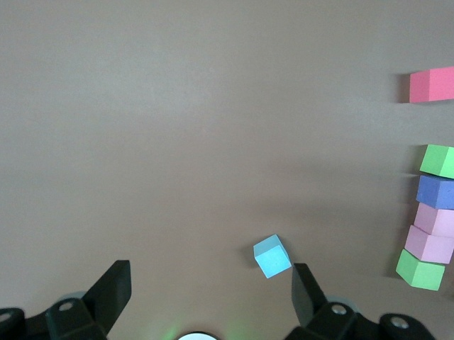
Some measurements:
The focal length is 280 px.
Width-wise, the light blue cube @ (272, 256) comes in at 67 millimetres.
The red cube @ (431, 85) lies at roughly 520 millimetres from the camera.
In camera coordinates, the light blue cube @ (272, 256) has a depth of 590 millimetres.
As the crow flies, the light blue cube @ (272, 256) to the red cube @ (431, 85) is 459 millimetres.
